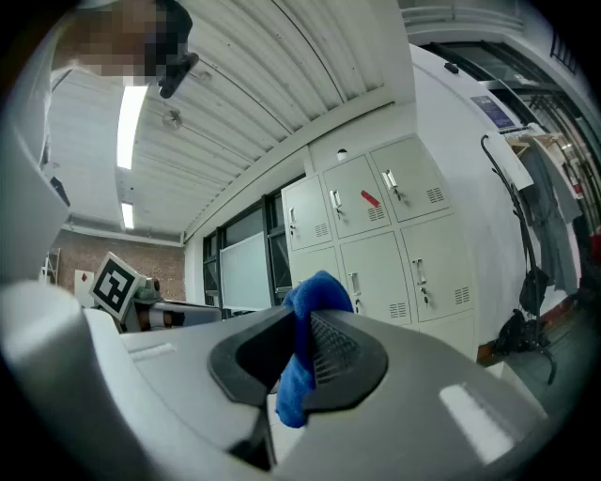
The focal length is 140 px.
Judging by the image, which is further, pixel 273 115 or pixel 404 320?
pixel 273 115

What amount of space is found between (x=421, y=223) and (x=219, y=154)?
220.5 centimetres

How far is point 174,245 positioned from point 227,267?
239.9 centimetres

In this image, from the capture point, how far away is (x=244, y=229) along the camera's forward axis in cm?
252.3

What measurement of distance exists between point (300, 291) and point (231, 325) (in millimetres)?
52

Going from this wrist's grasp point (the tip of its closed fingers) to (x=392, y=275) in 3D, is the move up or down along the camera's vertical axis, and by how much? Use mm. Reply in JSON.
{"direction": "down", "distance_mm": 112}

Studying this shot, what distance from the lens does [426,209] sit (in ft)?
1.632

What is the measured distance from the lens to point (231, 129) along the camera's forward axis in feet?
4.212

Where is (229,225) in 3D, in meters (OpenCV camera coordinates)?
(-1.605, -0.239, 2.877)

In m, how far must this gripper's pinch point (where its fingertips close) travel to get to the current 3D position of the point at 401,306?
0.618

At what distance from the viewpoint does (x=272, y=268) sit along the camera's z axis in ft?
6.074

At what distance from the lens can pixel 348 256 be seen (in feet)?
2.143

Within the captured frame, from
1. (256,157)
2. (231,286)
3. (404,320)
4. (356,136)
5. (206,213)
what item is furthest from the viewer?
(206,213)

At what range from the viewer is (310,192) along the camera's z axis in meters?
0.830

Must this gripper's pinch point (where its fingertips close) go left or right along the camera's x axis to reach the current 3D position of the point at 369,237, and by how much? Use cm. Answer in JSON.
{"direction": "right", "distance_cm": 31.0}

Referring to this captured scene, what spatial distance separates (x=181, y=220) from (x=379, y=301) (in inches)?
161.59

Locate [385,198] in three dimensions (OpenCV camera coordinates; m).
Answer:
(0.384, -0.180, 0.603)

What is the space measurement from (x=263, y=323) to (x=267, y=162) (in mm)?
2038

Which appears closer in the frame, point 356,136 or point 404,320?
point 404,320

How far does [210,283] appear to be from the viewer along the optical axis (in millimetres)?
2976

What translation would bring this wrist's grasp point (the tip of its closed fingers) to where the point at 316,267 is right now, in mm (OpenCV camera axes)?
(77, 105, 624)

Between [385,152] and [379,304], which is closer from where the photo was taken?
[379,304]

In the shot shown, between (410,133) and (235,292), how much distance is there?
3016 millimetres

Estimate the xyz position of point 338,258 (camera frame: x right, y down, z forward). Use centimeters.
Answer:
(17.0, 10.7, 67.8)

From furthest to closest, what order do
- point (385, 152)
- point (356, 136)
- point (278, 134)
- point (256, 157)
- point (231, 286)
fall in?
point (231, 286)
point (256, 157)
point (278, 134)
point (356, 136)
point (385, 152)

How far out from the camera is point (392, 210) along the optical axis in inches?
22.84

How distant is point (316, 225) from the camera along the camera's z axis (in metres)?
0.770
